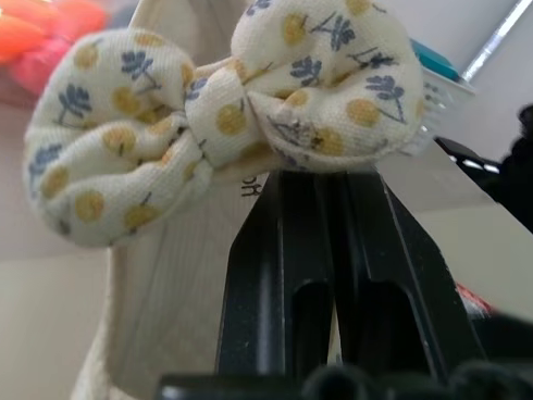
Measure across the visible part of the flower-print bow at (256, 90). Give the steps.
Actual size ~ 6.5 cm
Edge pixels: (25, 164), (408, 42)
Size in pixels = sqrt((408 - 25)**2 + (164 - 42)**2) = 402 px
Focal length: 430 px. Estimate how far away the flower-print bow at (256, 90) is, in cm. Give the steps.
Depth = focal length * actual size / size in pixels = 430 * 6.5 / 402 = 7.0 cm
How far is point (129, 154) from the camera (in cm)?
6.8
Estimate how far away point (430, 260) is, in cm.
6.2
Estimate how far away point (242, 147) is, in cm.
7.1
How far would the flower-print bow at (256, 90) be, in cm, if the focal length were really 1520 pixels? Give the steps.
Depth = focal length * actual size / size in pixels = 1520 * 6.5 / 402 = 24.6 cm
